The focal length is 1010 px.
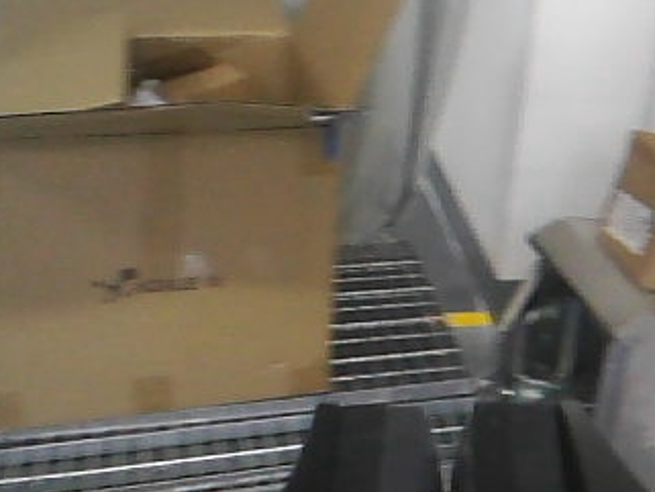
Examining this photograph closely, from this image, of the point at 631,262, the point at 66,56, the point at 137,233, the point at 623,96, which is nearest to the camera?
the point at 137,233

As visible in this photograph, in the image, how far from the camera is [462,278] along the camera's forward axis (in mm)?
1890

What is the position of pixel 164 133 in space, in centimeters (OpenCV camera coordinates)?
(-20.2, -14.1, 129.3)

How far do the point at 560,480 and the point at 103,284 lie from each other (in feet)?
4.352

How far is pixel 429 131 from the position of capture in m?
1.968

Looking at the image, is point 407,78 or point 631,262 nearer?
point 631,262

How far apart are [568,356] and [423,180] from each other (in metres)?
0.554

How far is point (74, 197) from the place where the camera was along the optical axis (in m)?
1.316

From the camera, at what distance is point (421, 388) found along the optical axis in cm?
158.9

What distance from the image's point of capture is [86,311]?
140.7 centimetres

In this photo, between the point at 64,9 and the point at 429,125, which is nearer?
the point at 64,9

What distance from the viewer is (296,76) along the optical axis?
1.631 m

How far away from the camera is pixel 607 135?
6.285 feet

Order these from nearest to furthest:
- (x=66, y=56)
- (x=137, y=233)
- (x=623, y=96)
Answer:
(x=137, y=233), (x=66, y=56), (x=623, y=96)

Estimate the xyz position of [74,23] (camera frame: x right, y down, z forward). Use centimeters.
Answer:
(-39.4, -35.2, 163.9)

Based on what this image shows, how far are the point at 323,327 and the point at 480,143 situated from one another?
0.745 meters

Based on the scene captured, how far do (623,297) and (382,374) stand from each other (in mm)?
403

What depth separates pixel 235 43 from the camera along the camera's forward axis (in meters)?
1.666

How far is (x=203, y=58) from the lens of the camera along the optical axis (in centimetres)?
167.0

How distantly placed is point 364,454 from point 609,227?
5.422 feet

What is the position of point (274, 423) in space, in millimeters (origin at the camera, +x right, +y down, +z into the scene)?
(-77, 265, 1538)

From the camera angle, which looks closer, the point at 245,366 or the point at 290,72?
the point at 245,366

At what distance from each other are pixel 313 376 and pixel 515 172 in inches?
25.84
